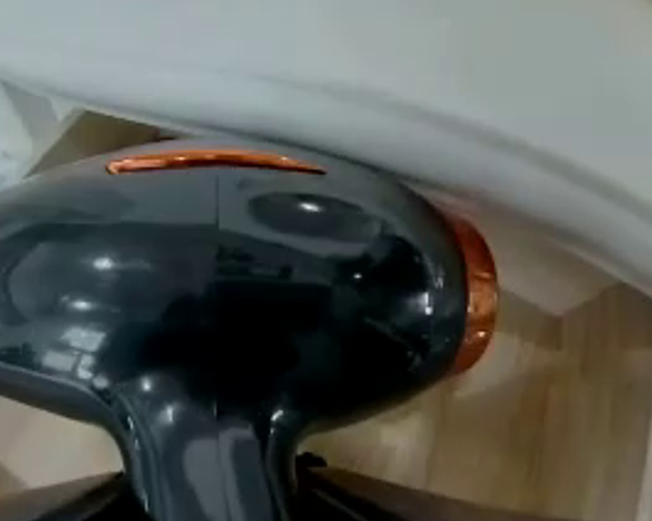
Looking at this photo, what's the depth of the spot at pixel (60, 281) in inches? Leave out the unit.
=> 2
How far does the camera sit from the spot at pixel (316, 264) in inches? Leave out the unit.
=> 3
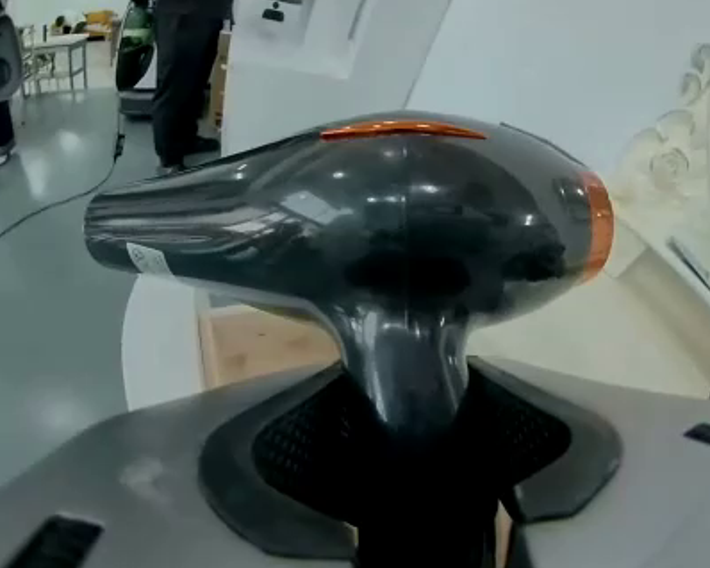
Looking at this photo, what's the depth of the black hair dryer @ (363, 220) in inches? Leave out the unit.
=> 3
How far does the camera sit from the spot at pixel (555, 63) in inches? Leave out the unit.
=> 14
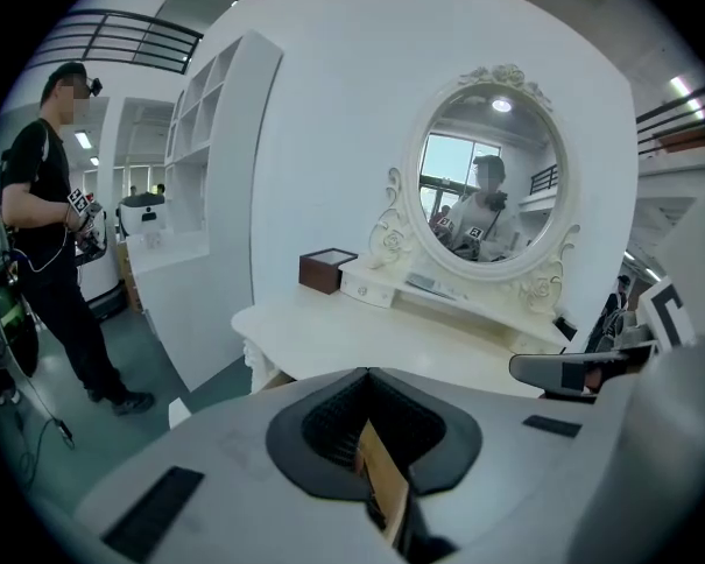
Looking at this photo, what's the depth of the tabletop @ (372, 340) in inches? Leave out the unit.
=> 15
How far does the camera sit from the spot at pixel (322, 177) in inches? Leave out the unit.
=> 24
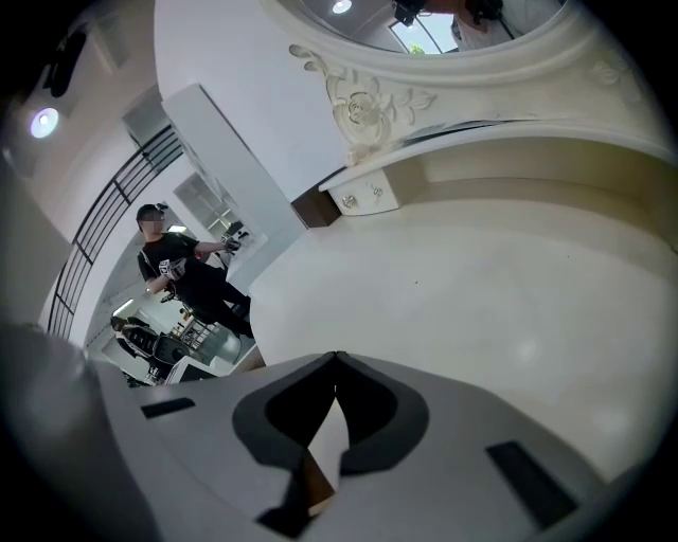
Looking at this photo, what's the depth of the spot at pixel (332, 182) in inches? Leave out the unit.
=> 12
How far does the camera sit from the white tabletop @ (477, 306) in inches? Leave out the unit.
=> 4
